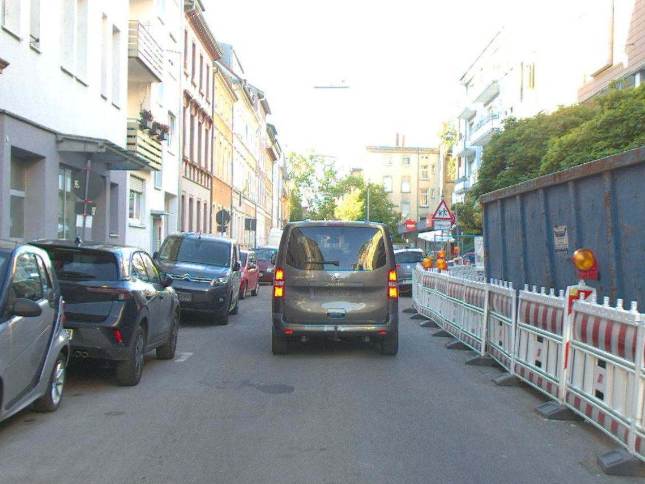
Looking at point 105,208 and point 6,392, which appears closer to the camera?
point 6,392

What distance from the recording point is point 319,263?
1247cm

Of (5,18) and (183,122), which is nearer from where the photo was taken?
(5,18)

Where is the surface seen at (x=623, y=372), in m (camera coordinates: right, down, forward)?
(2.39, 0.98, 7.14)

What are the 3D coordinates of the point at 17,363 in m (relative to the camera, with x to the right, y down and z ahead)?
(-2.49, 0.95, 7.64)

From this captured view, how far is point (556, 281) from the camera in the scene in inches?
401

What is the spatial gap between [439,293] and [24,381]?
12.4m

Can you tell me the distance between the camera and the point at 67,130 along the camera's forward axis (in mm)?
20210

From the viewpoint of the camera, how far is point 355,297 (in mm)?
12507

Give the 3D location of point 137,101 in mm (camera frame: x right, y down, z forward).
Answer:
(-6103, -4436, 30795)

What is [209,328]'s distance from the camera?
18208 millimetres

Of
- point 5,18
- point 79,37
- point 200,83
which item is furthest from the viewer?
point 200,83

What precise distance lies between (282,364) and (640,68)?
64.1 feet

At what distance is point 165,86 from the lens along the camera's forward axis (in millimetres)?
32944

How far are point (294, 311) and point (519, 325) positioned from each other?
3164 millimetres

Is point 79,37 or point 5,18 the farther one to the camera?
point 79,37

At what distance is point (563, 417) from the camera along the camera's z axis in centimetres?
851

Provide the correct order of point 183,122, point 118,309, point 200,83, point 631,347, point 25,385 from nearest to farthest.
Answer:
point 631,347 → point 25,385 → point 118,309 → point 183,122 → point 200,83

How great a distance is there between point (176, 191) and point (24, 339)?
28680 millimetres

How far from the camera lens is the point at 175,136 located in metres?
36.1

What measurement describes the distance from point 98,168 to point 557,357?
15036 millimetres

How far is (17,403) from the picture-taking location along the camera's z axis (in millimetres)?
7777

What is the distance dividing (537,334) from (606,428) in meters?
2.43
